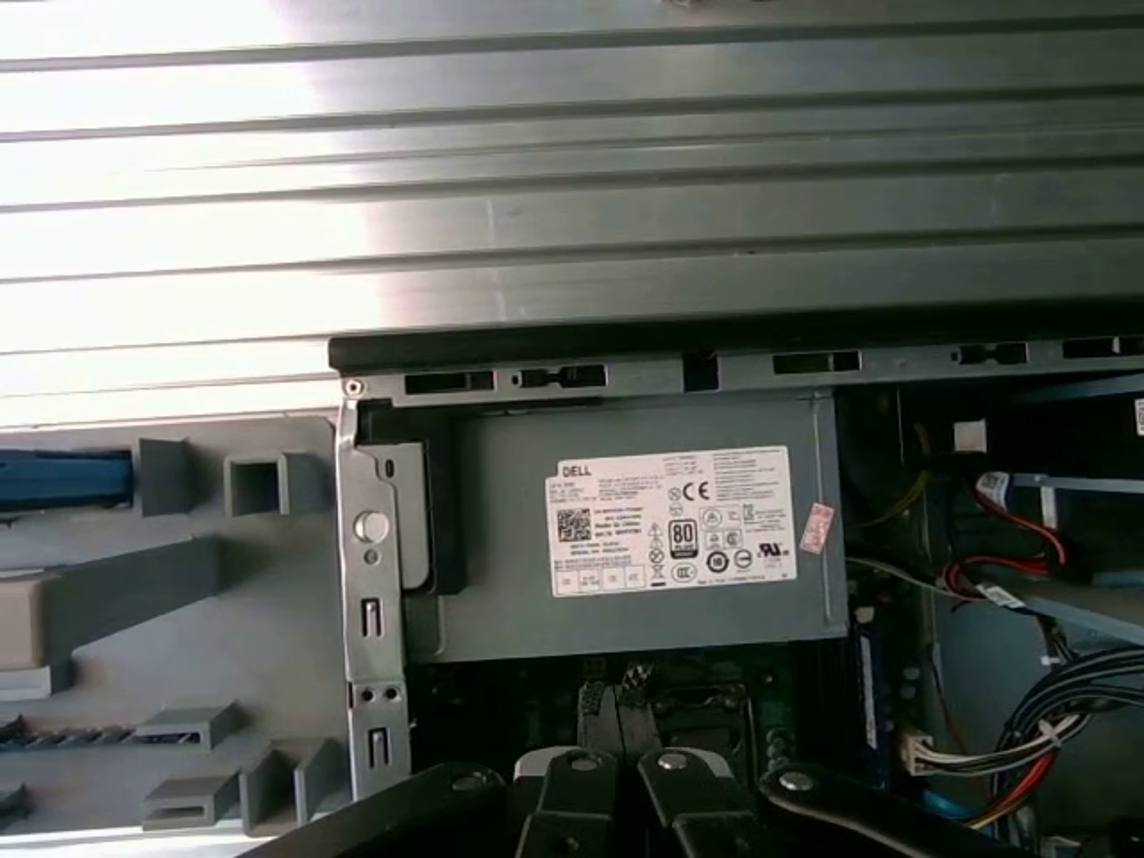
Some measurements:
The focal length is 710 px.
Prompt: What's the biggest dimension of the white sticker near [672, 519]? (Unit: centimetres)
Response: 7.6

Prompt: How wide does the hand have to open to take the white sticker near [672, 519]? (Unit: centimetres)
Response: 4.2

